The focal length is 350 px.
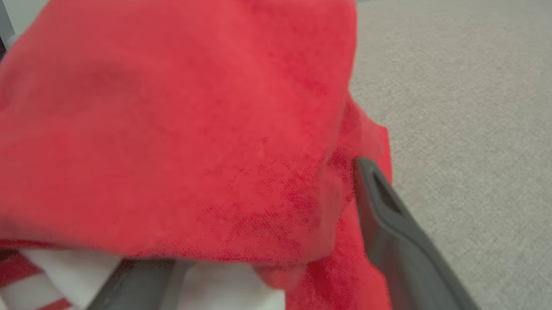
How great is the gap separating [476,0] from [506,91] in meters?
0.271

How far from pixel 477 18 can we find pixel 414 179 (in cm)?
35.1

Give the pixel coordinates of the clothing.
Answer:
(179, 123)

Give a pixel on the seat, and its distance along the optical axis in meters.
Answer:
(542, 144), 0.277 meters

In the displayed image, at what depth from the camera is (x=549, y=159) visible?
0.877 ft

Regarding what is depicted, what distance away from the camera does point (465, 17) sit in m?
0.444

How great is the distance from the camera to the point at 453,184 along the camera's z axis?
23.4 cm

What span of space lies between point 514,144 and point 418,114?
0.083m

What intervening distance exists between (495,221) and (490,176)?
0.041m

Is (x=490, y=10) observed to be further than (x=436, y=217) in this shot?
Yes

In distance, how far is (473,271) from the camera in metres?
0.193

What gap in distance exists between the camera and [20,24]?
18.01 inches

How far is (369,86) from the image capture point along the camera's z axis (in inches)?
11.81

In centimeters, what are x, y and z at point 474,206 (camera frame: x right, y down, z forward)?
(13.4, 3.5, 22.4)

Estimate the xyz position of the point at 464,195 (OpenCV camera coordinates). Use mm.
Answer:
(129, 28, 228)

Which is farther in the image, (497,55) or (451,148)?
(497,55)

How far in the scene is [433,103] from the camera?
293 mm

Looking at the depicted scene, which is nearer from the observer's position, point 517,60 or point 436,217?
point 436,217

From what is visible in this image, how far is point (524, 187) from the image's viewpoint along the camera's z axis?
242mm
